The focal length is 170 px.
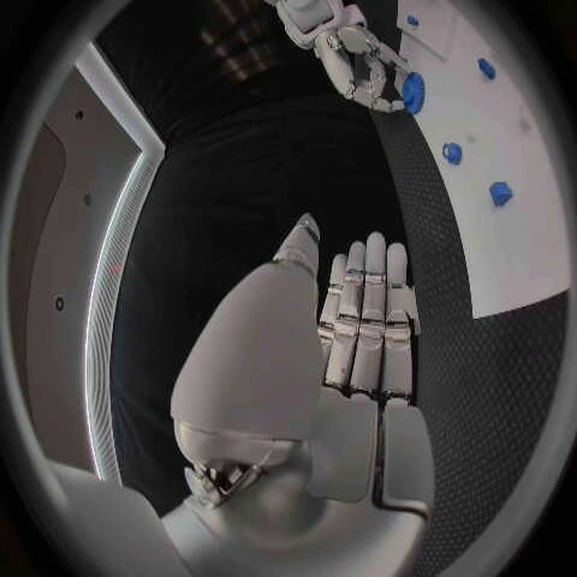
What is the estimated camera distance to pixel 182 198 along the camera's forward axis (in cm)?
109.9

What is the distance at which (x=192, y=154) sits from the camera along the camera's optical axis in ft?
3.978

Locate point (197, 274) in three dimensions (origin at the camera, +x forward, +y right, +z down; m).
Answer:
(0.887, -0.554, -0.069)

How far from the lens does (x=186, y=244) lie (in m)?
0.962

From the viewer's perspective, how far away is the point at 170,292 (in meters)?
0.912

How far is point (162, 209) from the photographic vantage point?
3.807 feet

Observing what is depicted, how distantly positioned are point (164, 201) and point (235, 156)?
32.18 inches

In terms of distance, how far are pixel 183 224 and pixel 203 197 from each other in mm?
218

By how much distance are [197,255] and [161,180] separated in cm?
120.8

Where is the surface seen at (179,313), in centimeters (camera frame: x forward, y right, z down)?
(86.2, -67.6, 11.7)

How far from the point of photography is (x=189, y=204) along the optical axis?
1051 mm

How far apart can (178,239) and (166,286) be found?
281 mm

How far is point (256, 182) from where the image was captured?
89.9 centimetres

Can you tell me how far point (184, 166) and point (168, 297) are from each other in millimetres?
1054

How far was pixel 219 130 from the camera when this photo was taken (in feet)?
3.842

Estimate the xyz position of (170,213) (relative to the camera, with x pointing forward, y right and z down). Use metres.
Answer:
(1.105, -1.015, -0.511)

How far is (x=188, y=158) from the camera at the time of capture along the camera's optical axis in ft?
4.026
